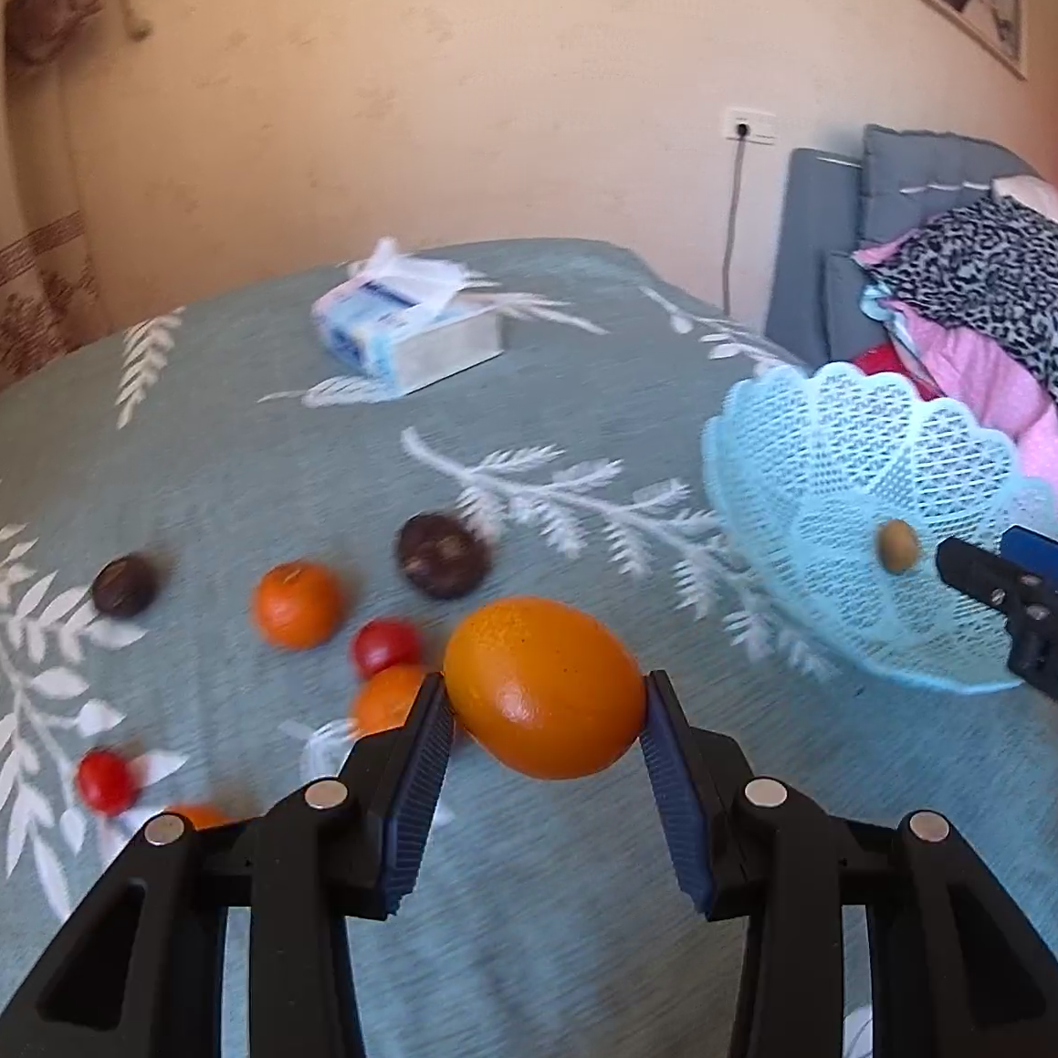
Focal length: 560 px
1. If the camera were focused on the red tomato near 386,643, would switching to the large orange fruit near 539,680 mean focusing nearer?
yes
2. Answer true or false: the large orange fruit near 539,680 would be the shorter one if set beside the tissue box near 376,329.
true
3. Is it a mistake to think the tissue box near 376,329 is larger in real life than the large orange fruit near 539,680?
no
